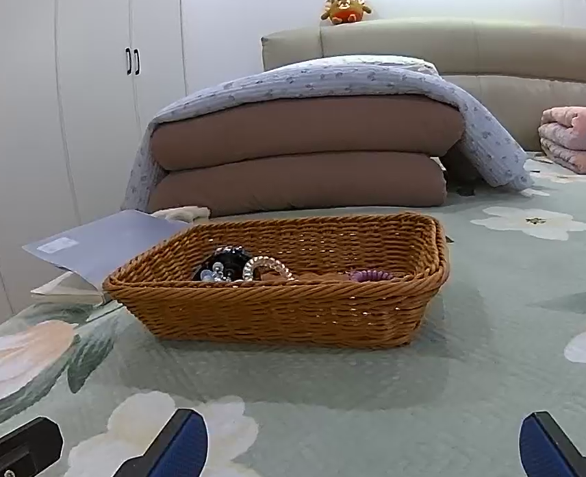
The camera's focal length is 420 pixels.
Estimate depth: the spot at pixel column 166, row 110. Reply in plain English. The distance from the camera to the spot at pixel column 166, row 110 is 832 millimeters.
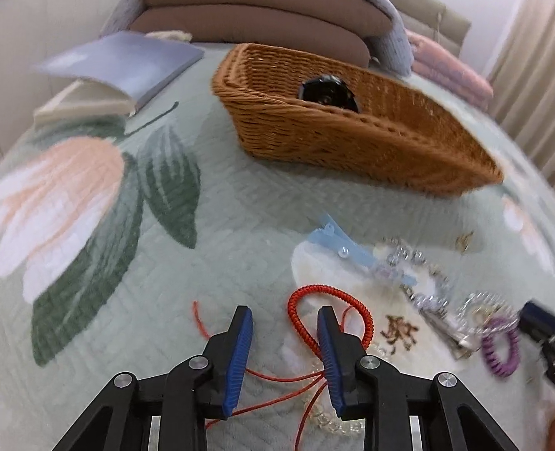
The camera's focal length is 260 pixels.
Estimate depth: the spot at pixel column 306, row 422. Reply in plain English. The distance from the camera to the spot at pixel column 306, row 422 is 93 millimeters.
